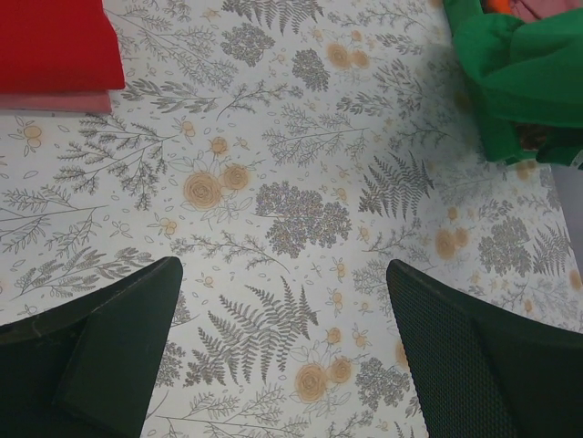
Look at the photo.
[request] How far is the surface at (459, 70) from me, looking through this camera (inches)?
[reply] Close to 25.0 in.
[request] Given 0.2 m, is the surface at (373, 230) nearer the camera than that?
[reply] nope
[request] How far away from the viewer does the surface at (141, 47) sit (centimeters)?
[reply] About 37.1 cm.
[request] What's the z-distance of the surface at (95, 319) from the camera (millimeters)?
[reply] It's roughly 85 mm from the lens.
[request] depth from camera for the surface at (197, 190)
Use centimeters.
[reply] Close to 37.0 cm.
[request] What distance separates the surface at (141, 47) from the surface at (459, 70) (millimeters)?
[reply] The distance is about 541 mm.
